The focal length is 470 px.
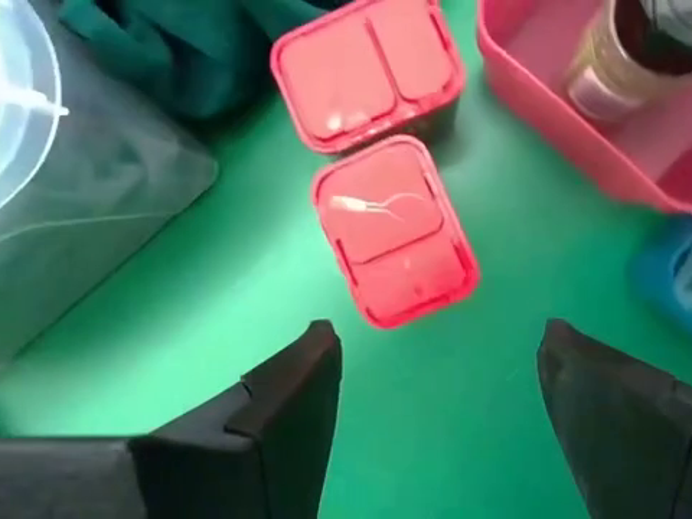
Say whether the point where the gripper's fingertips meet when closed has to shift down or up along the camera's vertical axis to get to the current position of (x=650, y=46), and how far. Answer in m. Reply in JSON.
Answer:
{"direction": "up", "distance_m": 0.089}

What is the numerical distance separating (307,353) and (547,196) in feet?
0.65

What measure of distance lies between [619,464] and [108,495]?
70 mm

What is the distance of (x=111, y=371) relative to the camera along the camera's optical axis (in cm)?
29.1

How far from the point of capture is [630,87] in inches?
6.44

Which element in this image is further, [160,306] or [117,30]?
[160,306]

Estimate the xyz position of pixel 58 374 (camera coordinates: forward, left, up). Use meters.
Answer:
(0.298, 0.172, -0.069)

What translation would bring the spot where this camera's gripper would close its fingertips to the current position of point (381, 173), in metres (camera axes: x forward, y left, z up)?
(0.064, 0.008, 0.052)

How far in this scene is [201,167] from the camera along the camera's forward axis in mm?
249

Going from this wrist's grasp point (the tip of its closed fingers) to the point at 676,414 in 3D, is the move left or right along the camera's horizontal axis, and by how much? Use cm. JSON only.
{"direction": "right", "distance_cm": 2.3}

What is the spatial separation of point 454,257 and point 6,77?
139mm

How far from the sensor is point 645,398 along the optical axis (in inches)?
2.48

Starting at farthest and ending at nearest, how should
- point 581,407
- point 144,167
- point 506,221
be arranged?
1. point 506,221
2. point 144,167
3. point 581,407

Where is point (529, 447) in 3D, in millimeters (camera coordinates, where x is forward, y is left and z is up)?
(246, -101, -104)

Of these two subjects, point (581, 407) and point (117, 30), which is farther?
point (117, 30)

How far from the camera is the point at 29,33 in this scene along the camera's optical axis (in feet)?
0.41

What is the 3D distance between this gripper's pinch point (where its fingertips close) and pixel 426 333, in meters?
0.15

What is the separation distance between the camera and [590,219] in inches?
9.28

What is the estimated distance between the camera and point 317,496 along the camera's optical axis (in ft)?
0.28

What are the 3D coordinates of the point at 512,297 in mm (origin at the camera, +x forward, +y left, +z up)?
(245, -90, -21)

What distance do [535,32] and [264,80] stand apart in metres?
0.14

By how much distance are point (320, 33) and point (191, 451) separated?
164 mm

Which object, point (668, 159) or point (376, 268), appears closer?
point (376, 268)

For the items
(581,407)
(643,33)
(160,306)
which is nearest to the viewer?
(581,407)

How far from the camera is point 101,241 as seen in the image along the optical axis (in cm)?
23.7

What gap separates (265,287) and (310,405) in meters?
0.20

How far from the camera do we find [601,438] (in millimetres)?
74
